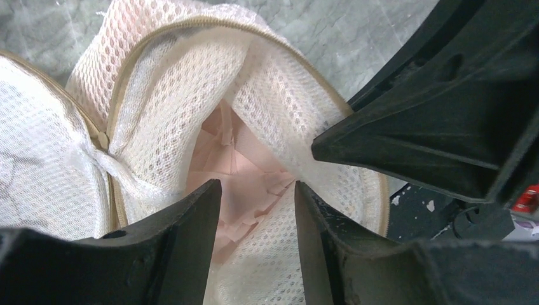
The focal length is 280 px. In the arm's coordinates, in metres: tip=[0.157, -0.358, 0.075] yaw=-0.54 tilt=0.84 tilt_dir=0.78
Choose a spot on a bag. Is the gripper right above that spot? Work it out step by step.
Bag: at (193, 103)
Where the gripper would land: (248, 178)
Offset right in the image: about -0.033 m
Offset up in the image: about 0.042 m
Image right, in the arm's axes = (cos(yaw), sin(yaw)) = (cos(-0.54), sin(-0.54)) = (0.858, -0.514)
Image up, in the arm's axes = (-sin(yaw), cos(yaw)) = (0.514, 0.858)
Move = offset right * image right + offset up * image up = -0.033 * (0.858, -0.514) + 0.042 * (0.514, 0.858) = (-0.007, 0.053) m
Target = tip + move = (0.157, -0.358) + (-0.007, 0.053) = (0.150, -0.305) m
Distance to move = sqrt((-0.007)^2 + 0.053^2) = 0.053 m
Lined up (within 0.02 m)? 0.053 >= 0.02, so no
